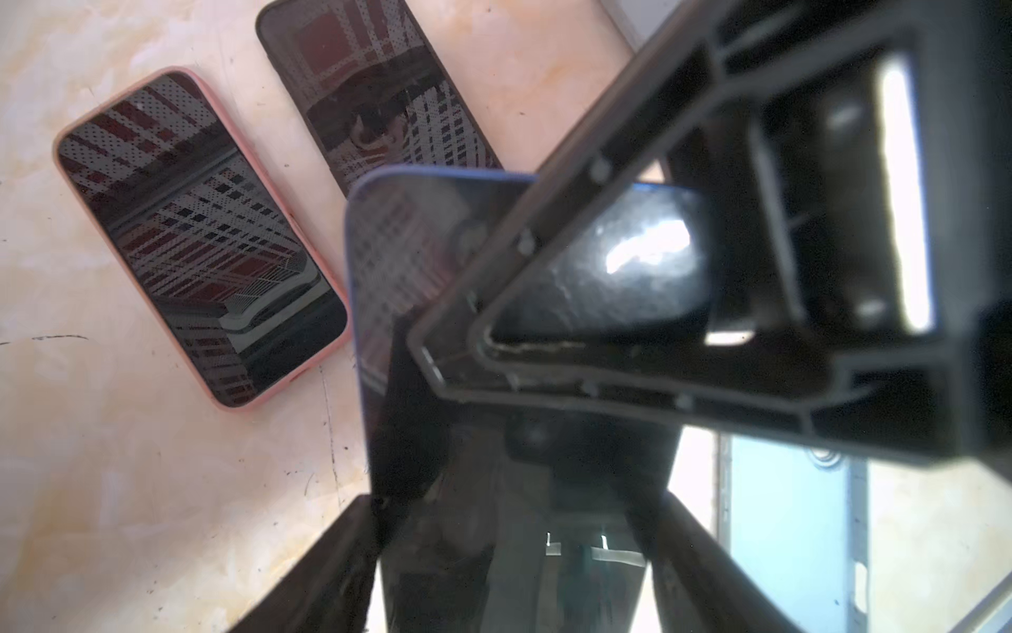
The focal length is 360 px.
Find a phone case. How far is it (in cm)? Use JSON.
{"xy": [247, 152], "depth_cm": 17.1}
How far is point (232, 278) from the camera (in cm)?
16.7
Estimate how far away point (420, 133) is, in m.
0.179
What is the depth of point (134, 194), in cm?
16.5
